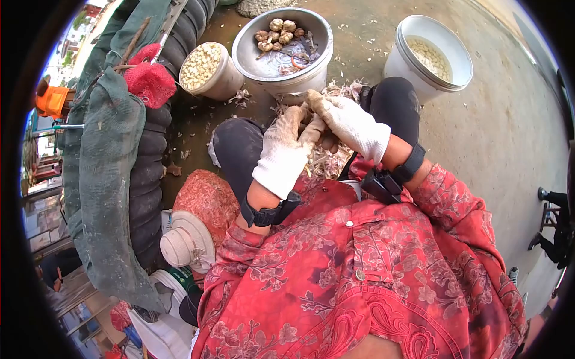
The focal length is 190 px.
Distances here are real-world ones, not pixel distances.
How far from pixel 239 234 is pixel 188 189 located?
62.0 cm

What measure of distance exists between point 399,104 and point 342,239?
296 mm

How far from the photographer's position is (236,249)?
10.80 inches

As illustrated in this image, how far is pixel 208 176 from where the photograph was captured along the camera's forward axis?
2.594ft

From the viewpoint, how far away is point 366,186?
0.887 ft

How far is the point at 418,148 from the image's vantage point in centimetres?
21.6

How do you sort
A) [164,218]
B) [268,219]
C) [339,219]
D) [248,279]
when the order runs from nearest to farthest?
[248,279] < [339,219] < [268,219] < [164,218]

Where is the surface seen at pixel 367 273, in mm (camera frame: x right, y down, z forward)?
(66, 91, 160)

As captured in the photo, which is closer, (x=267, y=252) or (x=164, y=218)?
(x=267, y=252)

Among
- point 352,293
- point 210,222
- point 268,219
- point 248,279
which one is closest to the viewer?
point 352,293

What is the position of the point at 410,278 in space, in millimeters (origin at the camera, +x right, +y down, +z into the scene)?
(112, 99, 147)

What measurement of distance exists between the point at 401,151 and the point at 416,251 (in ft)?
0.426

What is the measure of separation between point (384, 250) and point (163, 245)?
77.9 cm

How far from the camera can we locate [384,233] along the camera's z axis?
0.661ft

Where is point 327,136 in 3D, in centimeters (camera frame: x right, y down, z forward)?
(4.0, -7.2, 28.0)

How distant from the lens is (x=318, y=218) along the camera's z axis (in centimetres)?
25.3

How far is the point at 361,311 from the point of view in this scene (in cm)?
12.2

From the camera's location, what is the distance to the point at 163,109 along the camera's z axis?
0.604 meters

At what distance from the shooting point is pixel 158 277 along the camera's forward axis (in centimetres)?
65.2

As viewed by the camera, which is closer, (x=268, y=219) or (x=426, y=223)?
(x=426, y=223)

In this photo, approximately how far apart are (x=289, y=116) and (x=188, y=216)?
0.671 meters

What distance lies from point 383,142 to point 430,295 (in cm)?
18.9
